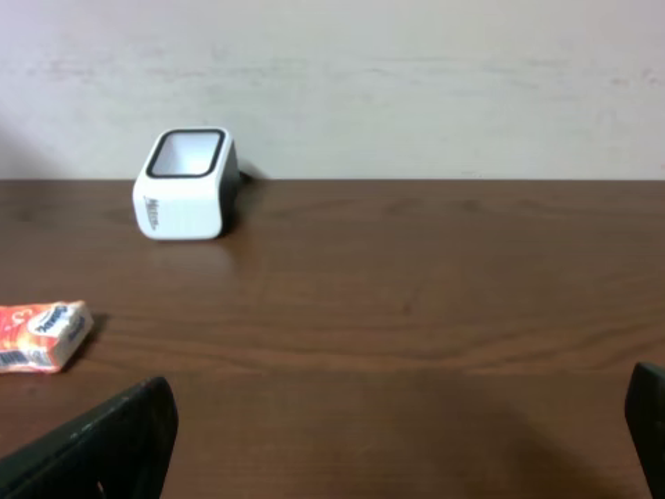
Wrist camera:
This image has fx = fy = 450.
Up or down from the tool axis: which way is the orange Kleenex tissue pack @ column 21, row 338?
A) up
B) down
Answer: B
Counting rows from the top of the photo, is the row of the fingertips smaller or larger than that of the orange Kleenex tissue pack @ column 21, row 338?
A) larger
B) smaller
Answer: A
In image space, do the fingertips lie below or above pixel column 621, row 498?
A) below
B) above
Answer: B
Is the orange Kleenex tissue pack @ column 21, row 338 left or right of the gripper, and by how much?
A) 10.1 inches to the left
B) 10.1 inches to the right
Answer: A
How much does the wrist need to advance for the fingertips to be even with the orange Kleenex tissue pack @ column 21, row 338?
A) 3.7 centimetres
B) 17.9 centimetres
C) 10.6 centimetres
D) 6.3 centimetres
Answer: B
